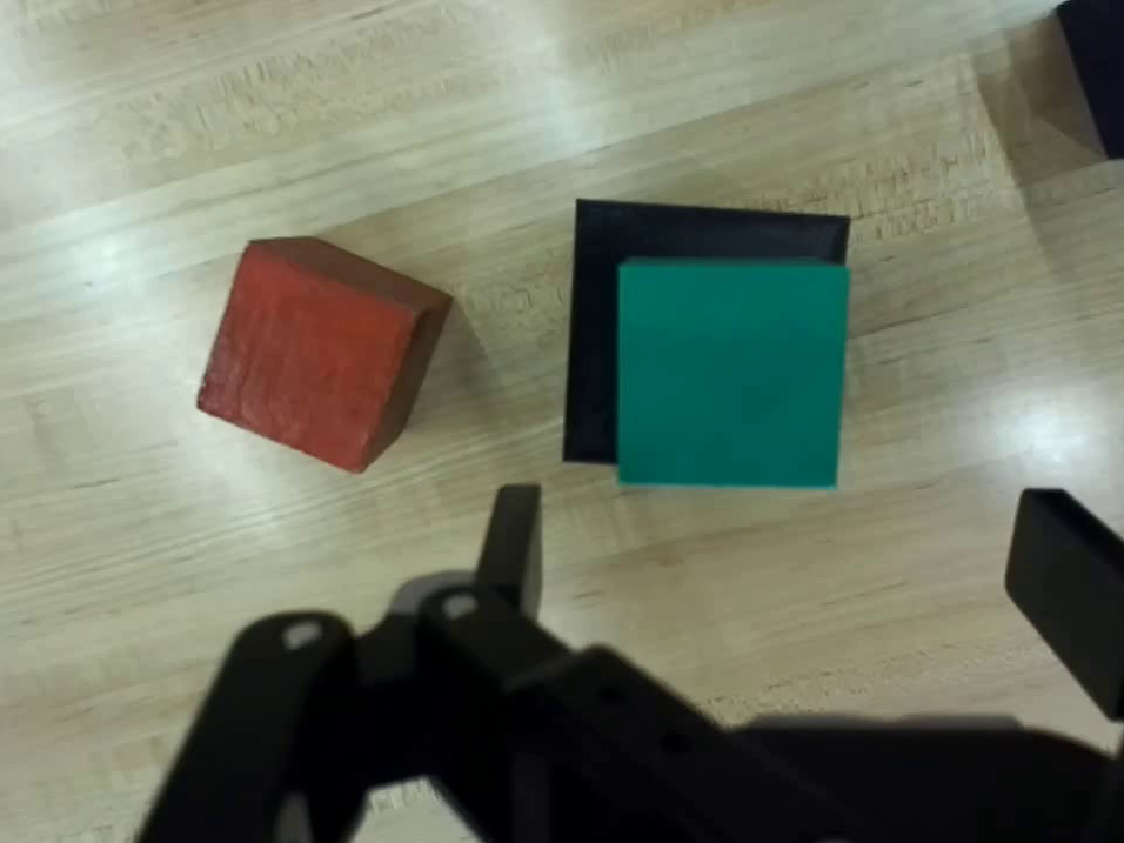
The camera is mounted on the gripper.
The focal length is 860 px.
Q1. which way does the red block seen at (329, 330) need to move to get to the green block seen at (731, 325)? left or right?
A1. right

Q2. Assess: is the green block seen at (731, 325) too wide for a finger spread of 13 mm? (yes/no)
A2. yes

Q3. Horizontal direction for moving the red block seen at (329, 330) to the black block seen at (627, 231)? (left/right)
A3. right

Q4. The black block seen at (627, 231) stays put; to reach it, must the green block seen at (731, 325) move farther from the camera or closer to it?
A4. farther

